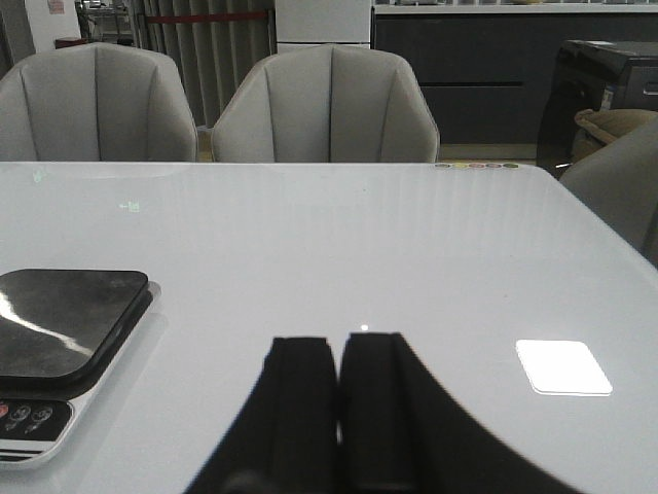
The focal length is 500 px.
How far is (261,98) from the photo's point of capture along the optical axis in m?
1.12

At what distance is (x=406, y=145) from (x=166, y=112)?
51.8 centimetres

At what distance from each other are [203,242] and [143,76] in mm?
679

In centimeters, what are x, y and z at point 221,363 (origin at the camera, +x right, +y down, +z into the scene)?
(-8.3, 10.2, 40.3)

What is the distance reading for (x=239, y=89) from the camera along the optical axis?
1.12 meters

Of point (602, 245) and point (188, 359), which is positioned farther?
point (602, 245)

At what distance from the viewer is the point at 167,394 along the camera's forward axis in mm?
372

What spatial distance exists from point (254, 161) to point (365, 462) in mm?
1078

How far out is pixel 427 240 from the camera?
608mm

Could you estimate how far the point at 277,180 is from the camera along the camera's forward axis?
807mm

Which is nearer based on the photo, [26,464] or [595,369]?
[26,464]

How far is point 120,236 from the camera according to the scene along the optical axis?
0.62 meters

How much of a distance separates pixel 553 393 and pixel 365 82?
86.6 centimetres

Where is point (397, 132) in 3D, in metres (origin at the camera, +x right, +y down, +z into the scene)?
(0.152, -0.218, 1.077)

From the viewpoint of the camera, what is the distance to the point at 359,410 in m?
0.09

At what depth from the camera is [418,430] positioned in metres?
0.08

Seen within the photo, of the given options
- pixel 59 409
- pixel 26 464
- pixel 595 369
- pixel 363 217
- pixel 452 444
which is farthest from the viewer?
pixel 363 217

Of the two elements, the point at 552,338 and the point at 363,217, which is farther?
the point at 363,217

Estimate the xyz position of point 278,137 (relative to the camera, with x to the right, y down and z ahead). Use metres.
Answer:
(-0.108, -0.221, 1.146)

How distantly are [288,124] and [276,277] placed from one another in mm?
685

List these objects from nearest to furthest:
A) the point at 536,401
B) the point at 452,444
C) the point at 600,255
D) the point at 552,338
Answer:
the point at 452,444 → the point at 536,401 → the point at 552,338 → the point at 600,255

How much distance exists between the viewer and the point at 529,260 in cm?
56.2

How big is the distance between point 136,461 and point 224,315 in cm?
16.3
